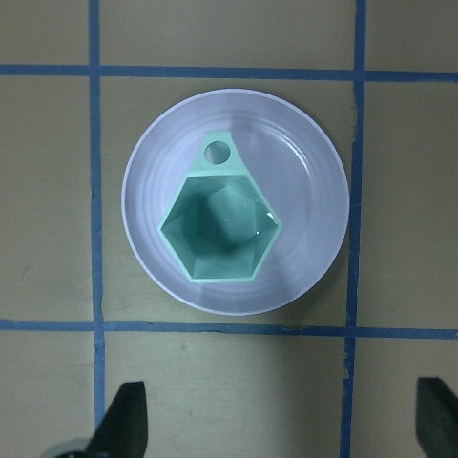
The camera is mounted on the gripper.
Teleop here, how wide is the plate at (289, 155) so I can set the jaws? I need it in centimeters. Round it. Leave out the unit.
20
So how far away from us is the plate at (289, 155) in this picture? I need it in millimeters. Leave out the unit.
407
